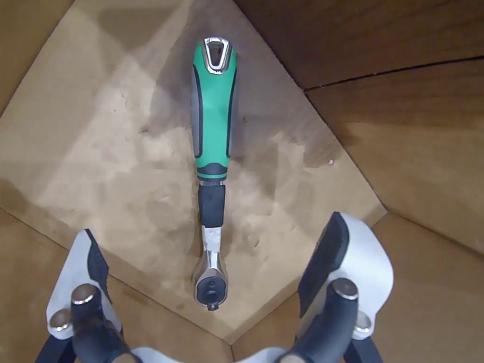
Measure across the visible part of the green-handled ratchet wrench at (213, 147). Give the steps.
Actual size: about 20.2 cm
Edge pixels: (213, 36), (213, 310)
Size in pixels = 310 - 36 = 274 px
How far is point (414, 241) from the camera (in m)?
0.184
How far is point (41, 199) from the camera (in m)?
0.172
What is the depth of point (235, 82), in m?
0.139
